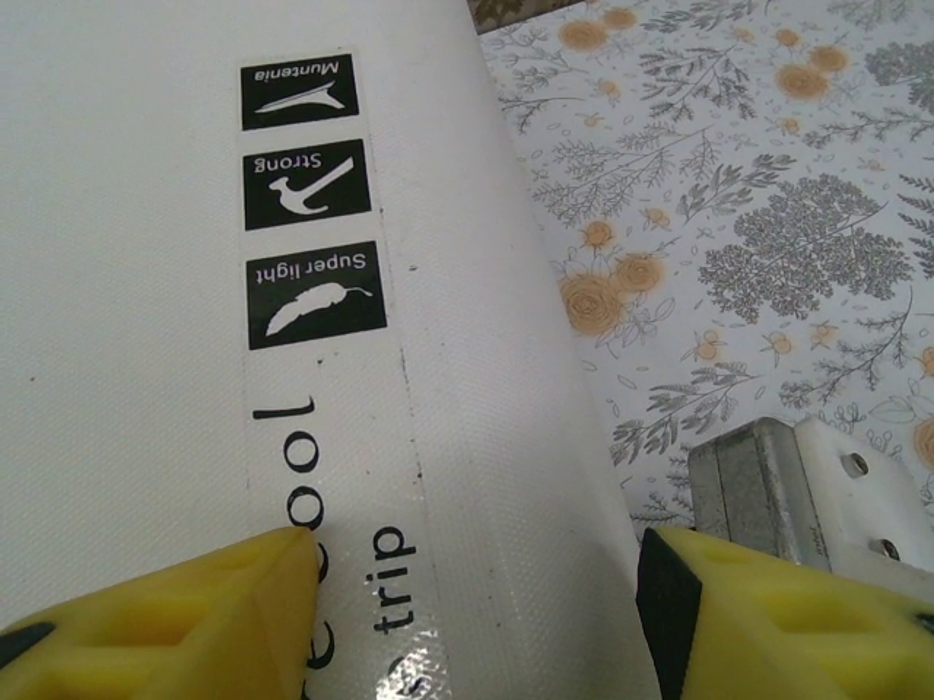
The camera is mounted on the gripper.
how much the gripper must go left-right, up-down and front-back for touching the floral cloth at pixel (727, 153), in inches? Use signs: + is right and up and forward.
+7.4, +0.8, +14.7
